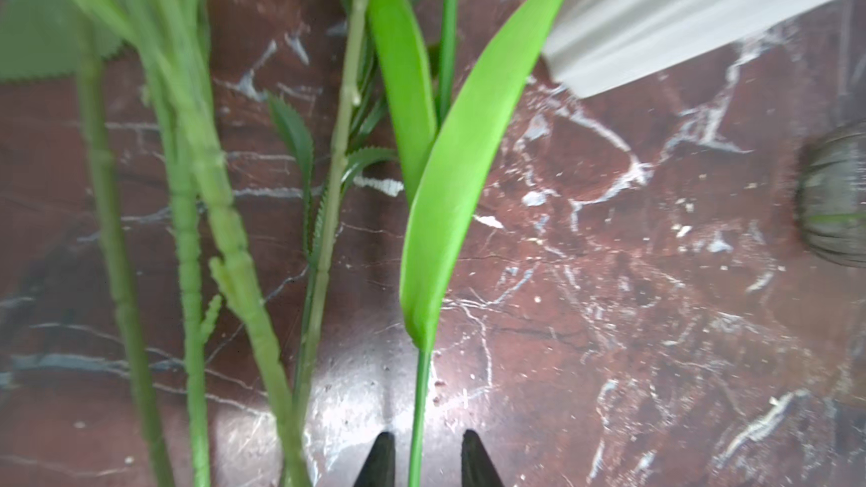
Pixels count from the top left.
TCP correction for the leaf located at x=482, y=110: 1.6 cm right / 7.9 cm up.
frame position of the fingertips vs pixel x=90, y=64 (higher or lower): Lower.
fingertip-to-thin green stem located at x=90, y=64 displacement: 10.1 cm left / 9.1 cm up / 5.1 cm forward.
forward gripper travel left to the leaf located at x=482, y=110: 4.3 cm.
